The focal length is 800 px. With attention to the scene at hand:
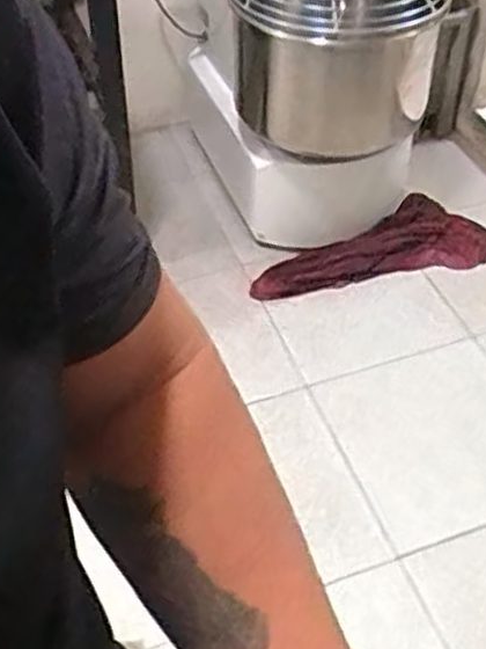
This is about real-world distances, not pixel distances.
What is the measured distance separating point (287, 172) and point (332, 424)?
22.73 inches

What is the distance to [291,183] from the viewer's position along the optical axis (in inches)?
72.07

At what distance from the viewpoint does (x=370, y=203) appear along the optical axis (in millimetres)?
1839

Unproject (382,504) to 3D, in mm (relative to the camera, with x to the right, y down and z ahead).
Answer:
(243, 310, 1450)

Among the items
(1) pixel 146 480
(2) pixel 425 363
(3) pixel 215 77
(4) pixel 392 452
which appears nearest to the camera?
(1) pixel 146 480

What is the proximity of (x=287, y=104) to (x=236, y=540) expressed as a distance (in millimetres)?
1418

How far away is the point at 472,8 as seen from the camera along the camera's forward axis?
199.8 cm

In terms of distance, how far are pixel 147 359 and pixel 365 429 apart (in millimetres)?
1263

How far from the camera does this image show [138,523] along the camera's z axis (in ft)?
1.219

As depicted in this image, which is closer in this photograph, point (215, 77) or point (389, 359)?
point (389, 359)

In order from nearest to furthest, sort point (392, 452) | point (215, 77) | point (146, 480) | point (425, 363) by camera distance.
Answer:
point (146, 480)
point (392, 452)
point (425, 363)
point (215, 77)

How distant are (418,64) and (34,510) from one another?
1.625 m

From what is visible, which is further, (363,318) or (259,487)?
(363,318)

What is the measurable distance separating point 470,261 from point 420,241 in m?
0.124

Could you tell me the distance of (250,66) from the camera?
5.885ft

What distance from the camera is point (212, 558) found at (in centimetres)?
37.0

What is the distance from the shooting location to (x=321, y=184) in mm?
1840

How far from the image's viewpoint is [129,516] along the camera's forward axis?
37.2cm

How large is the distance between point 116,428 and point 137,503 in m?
0.035

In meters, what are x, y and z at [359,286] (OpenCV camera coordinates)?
(0.264, -0.087, 1.833)

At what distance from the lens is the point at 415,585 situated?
4.506 ft

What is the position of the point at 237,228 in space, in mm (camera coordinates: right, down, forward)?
(-14, -252, 2100)
